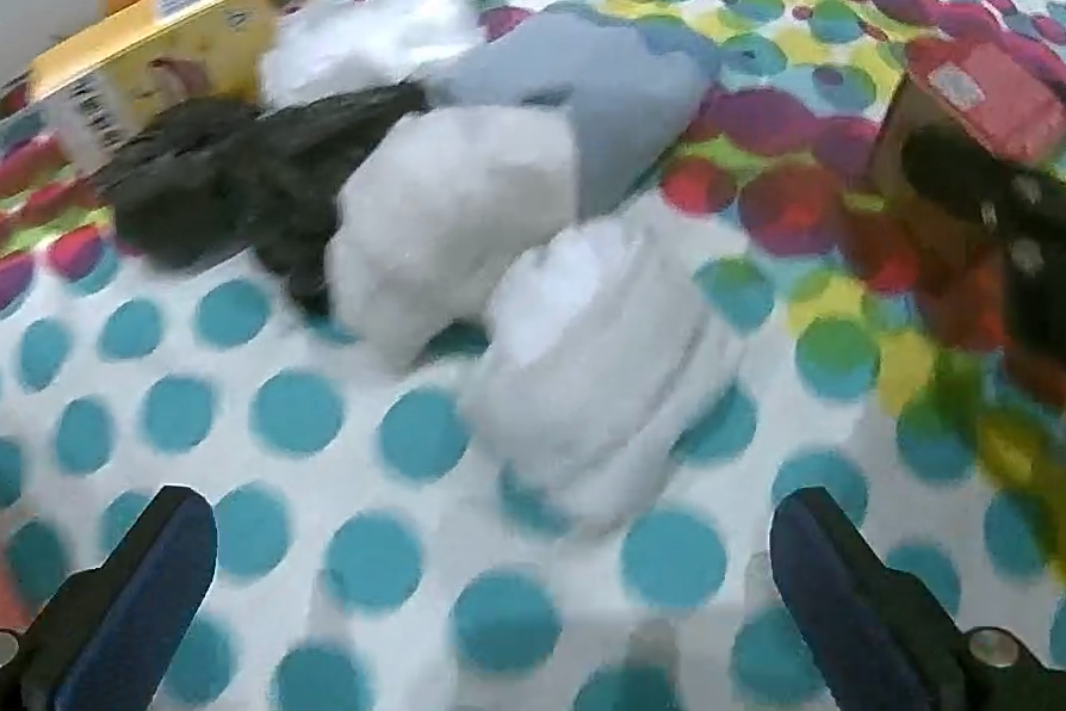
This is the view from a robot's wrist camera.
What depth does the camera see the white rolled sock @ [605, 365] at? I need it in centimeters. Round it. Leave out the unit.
14

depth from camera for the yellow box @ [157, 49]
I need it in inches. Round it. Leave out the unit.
8

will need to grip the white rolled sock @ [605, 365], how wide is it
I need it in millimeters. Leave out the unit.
56

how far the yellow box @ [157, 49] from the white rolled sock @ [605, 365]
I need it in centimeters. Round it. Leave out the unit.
18

